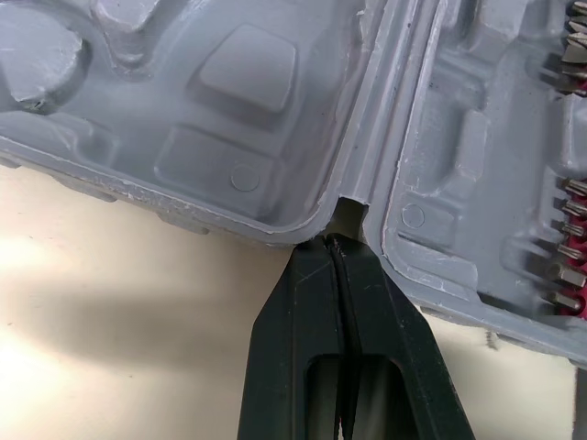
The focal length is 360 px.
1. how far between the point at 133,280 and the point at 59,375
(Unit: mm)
~27 millimeters
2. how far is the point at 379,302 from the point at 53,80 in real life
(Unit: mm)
~97 millimeters
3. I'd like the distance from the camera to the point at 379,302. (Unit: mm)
~66 millimeters
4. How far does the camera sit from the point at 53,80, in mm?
~93 millimeters
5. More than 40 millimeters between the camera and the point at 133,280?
yes
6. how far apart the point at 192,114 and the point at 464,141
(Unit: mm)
~83 millimeters
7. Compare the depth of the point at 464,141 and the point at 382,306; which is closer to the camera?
the point at 382,306
